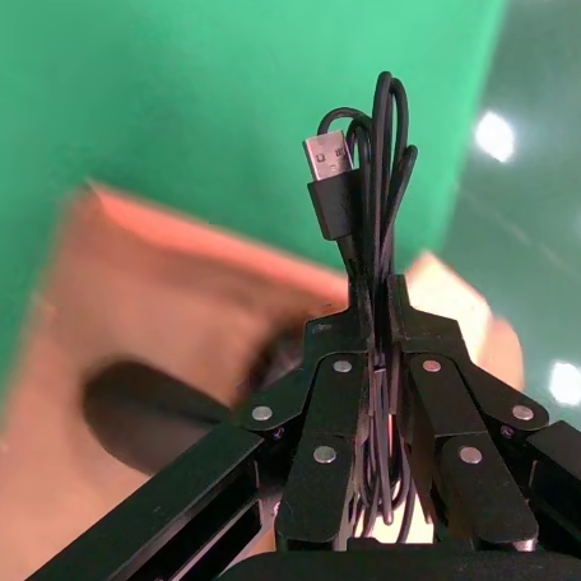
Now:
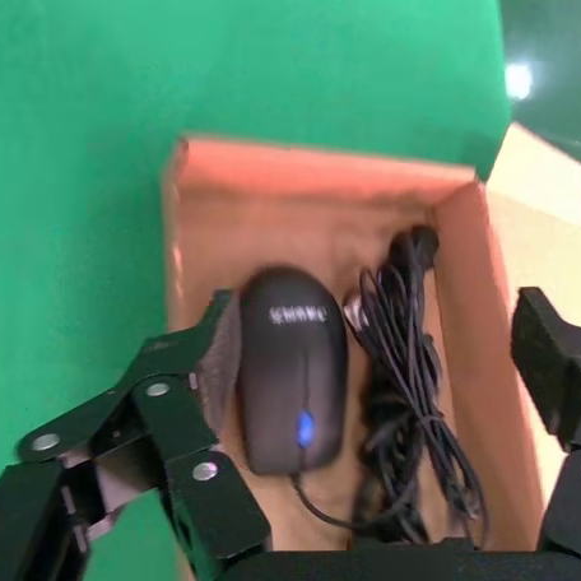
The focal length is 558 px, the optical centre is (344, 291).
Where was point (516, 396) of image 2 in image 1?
hidden
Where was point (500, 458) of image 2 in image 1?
hidden
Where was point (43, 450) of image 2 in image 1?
on the gripper
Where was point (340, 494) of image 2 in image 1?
hidden
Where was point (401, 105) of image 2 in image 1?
hidden
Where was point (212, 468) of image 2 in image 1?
on the gripper
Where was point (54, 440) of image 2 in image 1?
on the gripper
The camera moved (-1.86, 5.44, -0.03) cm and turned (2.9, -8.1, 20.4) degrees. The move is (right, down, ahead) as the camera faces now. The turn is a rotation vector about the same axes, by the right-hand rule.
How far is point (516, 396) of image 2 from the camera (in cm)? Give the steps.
Same point in image 1: hidden, so can't triangulate
Estimated depth ≈ 32.2 cm
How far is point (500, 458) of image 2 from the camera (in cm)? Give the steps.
Same point in image 1: hidden, so can't triangulate
Estimated depth ≈ 32.8 cm
